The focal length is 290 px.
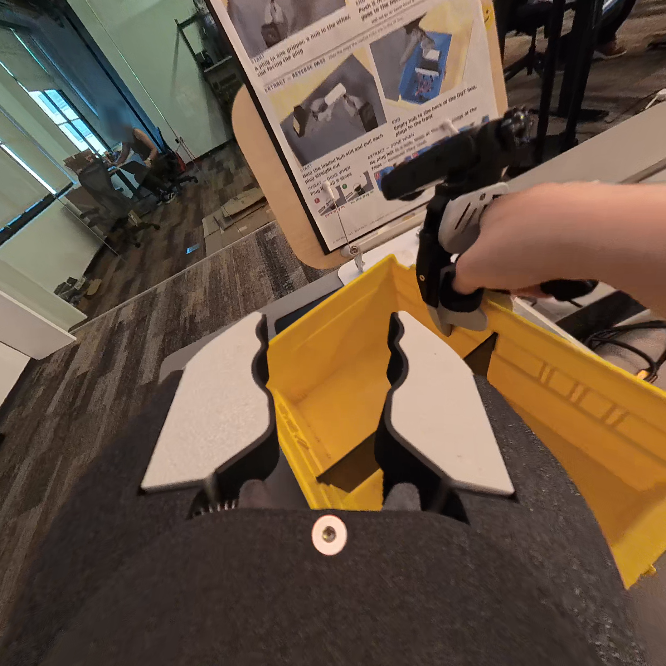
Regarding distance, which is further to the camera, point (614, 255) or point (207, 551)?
point (614, 255)

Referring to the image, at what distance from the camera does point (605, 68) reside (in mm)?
2283

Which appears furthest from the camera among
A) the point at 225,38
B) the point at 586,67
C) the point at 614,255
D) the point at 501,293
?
the point at 586,67

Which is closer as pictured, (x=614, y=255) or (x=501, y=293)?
(x=614, y=255)

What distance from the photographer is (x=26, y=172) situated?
375.9 centimetres

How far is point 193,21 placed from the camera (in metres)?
4.80

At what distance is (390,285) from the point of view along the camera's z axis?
1.181 feet

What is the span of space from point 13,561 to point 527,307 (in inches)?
88.90

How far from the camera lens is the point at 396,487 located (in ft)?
0.20

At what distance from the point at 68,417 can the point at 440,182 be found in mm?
2569

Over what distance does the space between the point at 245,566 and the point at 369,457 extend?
0.792 ft

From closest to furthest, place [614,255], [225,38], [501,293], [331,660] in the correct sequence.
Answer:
[331,660]
[614,255]
[501,293]
[225,38]

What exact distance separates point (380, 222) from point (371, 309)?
0.436ft

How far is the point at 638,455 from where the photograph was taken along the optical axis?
0.672 feet

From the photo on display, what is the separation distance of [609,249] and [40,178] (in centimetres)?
589.7

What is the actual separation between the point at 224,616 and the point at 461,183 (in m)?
0.25

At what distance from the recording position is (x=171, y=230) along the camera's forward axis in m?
3.75

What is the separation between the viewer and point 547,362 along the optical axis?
0.743 ft

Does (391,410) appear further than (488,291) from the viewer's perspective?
No

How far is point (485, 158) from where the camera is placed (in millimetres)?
192

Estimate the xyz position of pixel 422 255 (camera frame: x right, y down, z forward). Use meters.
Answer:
(0.075, -0.065, 0.240)

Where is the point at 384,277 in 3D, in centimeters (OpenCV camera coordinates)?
(6.4, -6.7, 34.9)

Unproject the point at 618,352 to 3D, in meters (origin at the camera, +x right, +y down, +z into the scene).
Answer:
(0.334, 0.022, 0.336)
